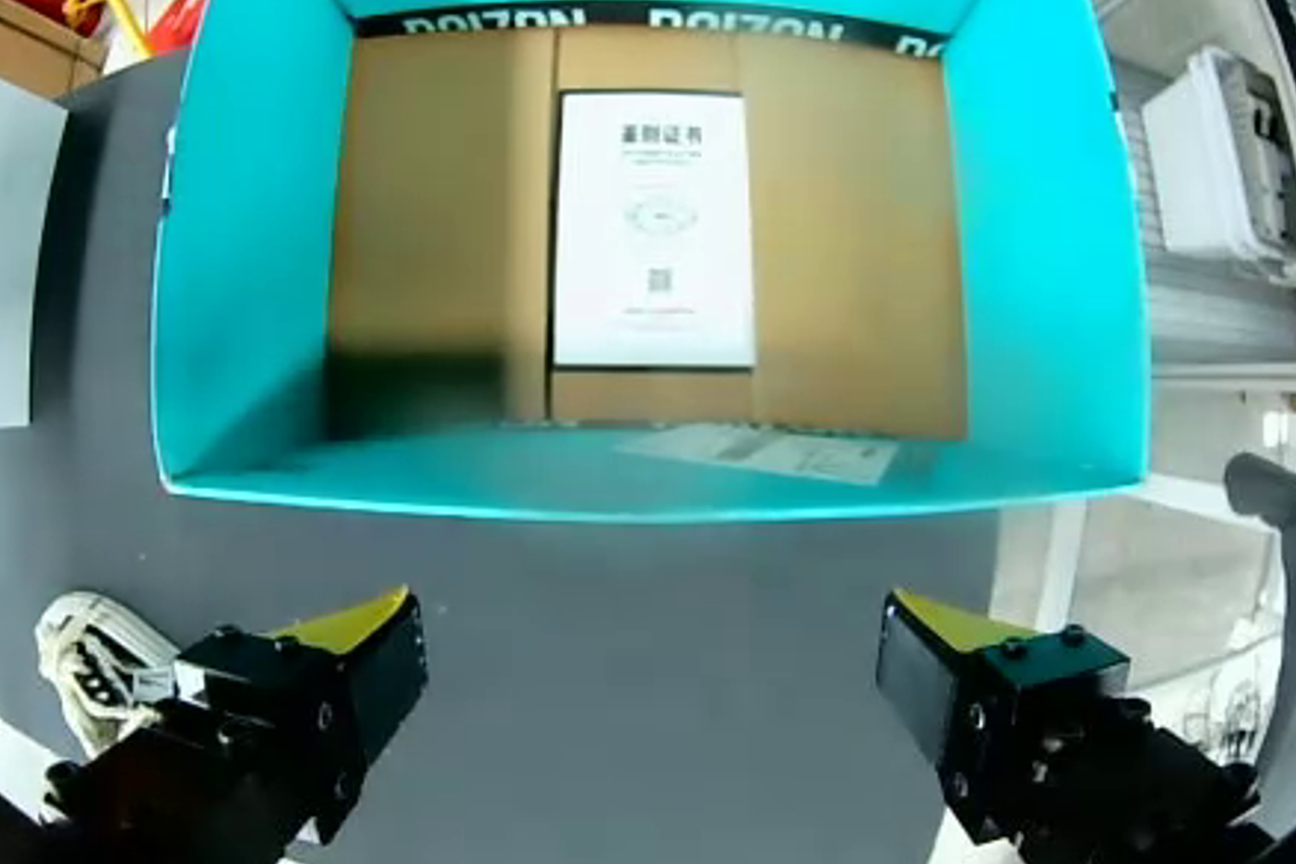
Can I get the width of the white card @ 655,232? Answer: About 10.9 centimeters.
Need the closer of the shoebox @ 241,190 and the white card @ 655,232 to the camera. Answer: The shoebox.
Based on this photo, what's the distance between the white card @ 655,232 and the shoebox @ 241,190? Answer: About 22.4 centimeters.
